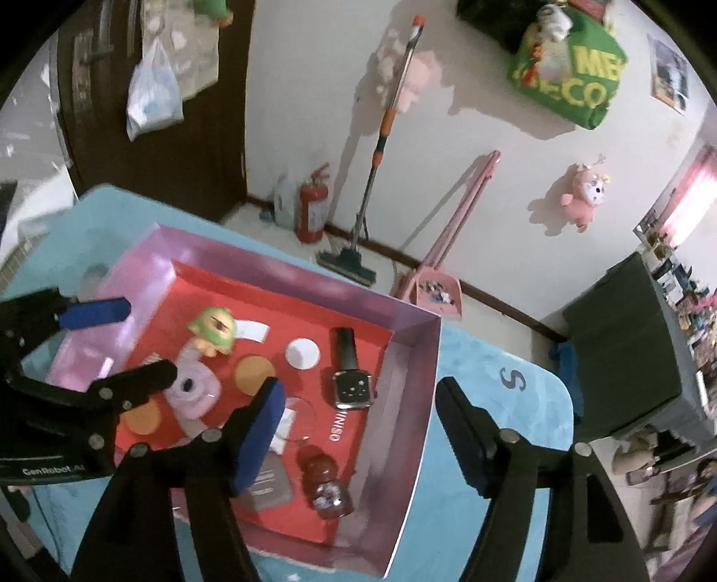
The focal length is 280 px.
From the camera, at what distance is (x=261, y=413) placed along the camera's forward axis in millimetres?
87

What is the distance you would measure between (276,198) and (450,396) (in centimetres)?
130.4

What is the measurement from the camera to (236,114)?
2.941 feet

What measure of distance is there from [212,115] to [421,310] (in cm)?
115.1

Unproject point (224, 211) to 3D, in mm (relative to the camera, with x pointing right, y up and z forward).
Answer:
(-696, 515, 1234)

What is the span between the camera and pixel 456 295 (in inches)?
48.09

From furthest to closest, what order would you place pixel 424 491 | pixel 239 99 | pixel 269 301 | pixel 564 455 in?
1. pixel 239 99
2. pixel 269 301
3. pixel 424 491
4. pixel 564 455

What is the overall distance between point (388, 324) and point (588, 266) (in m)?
1.210

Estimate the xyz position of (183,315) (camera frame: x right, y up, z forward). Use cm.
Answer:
(-18.9, -0.6, 25.2)

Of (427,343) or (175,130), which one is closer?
(427,343)

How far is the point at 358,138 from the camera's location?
921mm

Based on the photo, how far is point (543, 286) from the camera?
1.106 metres

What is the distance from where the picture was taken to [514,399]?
0.920ft

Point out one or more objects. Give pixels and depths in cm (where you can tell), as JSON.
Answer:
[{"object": "dark door", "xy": [135, 148]}, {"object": "mop", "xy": [372, 179], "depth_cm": 88.0}]

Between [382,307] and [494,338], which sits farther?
[494,338]

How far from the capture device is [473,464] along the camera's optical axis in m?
0.071

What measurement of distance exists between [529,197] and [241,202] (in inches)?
55.14

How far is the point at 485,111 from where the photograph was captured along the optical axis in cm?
66.4
